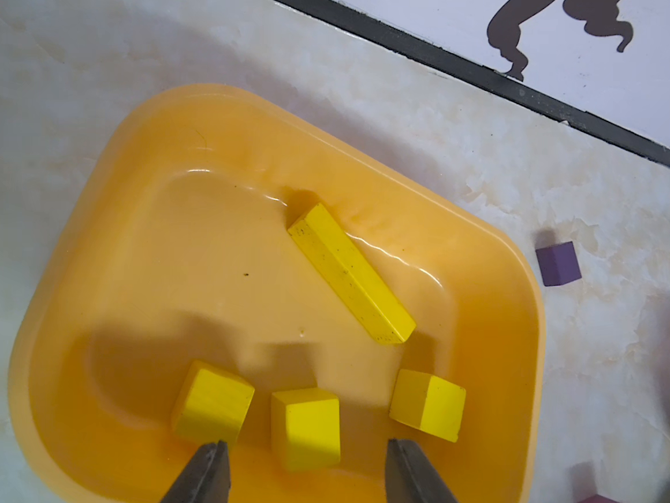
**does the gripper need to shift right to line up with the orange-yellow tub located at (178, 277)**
No

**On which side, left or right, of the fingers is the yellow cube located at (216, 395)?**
Left

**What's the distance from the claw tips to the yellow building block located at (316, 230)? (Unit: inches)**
5.3 in

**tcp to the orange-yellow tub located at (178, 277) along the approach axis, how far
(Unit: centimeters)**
11.7 cm

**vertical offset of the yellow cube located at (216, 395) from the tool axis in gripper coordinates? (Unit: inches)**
Down: 2.0 in

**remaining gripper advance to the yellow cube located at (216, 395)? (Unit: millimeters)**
69 mm

